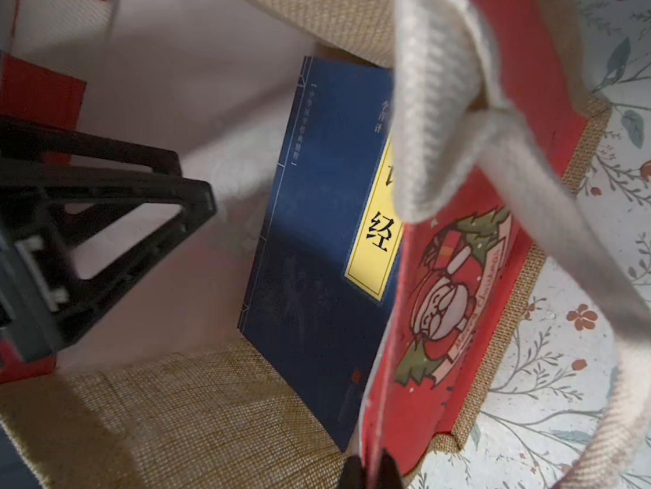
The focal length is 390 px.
Depth comparison of the yellow title label located at (373, 238) and the point at (589, 207): the farther is the point at (589, 207).
Of the point at (488, 254) and the point at (283, 175), the one sitting further away is the point at (283, 175).
The camera sees the point at (258, 305) at a depth of ten inches.
